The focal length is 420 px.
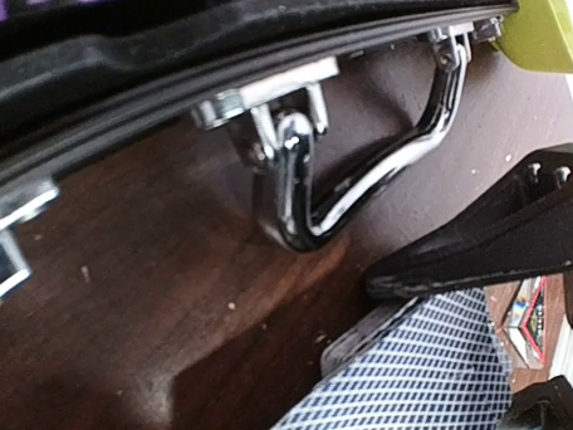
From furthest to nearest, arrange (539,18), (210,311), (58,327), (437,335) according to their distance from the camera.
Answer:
(539,18) > (437,335) > (210,311) > (58,327)

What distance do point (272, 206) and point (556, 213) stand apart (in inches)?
2.49

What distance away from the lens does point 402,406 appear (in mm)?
101

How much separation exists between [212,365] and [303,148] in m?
0.050

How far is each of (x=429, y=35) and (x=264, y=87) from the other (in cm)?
8.5

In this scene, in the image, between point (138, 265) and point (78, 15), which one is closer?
point (78, 15)

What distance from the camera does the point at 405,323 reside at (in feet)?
0.347

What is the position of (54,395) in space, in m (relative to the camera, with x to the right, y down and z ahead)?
(-0.043, 0.032, 0.064)

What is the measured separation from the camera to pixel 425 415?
4.14 inches

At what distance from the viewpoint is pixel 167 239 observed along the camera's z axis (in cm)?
8.4

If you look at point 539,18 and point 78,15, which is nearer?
point 78,15

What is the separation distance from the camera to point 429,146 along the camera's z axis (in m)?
0.138

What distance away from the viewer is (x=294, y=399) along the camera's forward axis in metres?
0.102

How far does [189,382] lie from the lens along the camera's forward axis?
0.083 m

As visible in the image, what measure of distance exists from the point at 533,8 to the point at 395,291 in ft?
0.591

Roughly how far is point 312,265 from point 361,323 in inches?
0.83

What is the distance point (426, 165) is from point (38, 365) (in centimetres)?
14.4

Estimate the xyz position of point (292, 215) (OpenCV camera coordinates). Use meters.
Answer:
(0.001, 0.000, 0.084)

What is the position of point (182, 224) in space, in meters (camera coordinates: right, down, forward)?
(-0.022, 0.002, 0.087)

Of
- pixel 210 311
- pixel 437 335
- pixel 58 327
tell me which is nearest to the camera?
pixel 58 327

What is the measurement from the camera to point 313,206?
4.42 inches

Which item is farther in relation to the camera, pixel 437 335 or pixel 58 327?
pixel 437 335

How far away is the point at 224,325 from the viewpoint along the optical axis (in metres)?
0.091
